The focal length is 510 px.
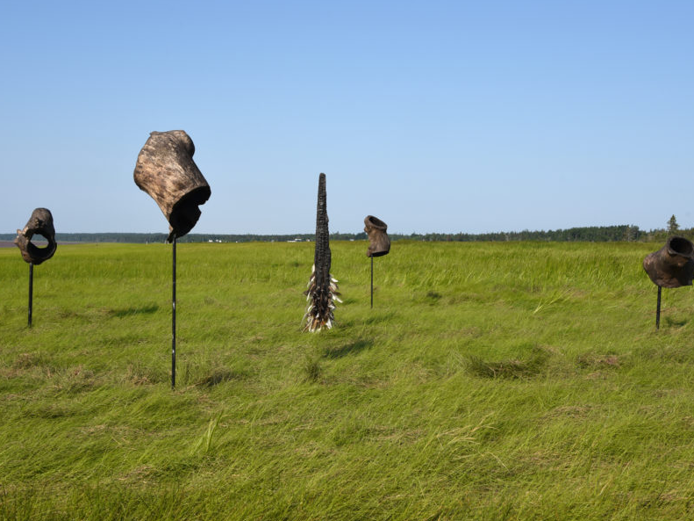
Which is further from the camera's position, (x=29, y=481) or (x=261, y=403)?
(x=261, y=403)

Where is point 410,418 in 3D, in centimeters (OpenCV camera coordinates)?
(63, 157, 511)

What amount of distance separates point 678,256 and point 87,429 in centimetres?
930

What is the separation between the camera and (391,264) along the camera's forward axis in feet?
71.3

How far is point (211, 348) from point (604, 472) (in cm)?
607

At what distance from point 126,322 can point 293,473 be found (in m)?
8.02

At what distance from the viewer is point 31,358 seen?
24.1 ft

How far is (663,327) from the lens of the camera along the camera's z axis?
10.4 meters

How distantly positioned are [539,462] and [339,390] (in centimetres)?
250

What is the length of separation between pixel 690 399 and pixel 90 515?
596 centimetres

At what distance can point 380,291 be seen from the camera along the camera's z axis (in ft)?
52.5

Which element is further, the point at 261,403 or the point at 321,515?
the point at 261,403

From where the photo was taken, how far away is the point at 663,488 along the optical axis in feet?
12.0

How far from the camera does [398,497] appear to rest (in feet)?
10.9

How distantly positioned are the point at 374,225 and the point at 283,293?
4323 millimetres

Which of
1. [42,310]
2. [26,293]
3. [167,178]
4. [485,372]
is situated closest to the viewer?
[167,178]

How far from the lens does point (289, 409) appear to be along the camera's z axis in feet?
17.8

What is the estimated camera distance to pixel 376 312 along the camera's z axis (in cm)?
1188

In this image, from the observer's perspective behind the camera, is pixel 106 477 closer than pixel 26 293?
Yes

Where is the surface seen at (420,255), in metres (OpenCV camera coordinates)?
(3.65, -0.26, 25.28)

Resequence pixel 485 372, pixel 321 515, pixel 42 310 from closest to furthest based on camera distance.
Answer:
pixel 321 515 → pixel 485 372 → pixel 42 310

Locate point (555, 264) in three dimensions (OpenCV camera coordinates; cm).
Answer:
(800, 13, 1960)

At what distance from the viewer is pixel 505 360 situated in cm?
715
